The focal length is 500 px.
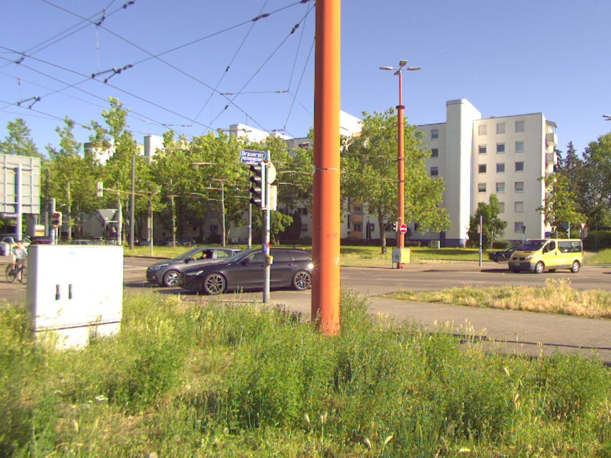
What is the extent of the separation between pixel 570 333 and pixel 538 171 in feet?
217

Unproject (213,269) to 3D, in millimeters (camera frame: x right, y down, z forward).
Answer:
(-2842, 1226, 15854)

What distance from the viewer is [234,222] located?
76992mm

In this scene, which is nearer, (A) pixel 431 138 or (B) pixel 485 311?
(B) pixel 485 311

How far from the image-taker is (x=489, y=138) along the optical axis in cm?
7054

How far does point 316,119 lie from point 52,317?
179 inches

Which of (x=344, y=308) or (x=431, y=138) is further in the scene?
(x=431, y=138)

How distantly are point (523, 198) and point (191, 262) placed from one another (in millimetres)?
60148

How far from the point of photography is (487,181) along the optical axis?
7049 cm

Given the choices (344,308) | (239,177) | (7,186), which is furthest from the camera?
(239,177)

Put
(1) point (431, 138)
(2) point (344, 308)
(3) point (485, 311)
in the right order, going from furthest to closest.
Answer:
(1) point (431, 138) > (3) point (485, 311) > (2) point (344, 308)

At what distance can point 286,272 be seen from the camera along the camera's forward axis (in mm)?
16726

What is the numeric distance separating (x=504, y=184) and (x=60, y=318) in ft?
230

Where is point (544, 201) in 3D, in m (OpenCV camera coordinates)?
(28.43, -3.18, 56.49)

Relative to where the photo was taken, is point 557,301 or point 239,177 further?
point 239,177

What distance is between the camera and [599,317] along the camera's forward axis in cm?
927

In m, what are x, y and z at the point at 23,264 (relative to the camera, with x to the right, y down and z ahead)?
(-3.72, 0.45, 6.98)

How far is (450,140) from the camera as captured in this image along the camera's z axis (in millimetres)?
69426

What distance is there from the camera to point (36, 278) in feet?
22.4

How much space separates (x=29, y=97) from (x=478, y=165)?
69034mm

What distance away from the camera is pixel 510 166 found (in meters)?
68.7

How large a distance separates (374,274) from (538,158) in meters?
54.1

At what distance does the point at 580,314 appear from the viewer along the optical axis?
9834mm
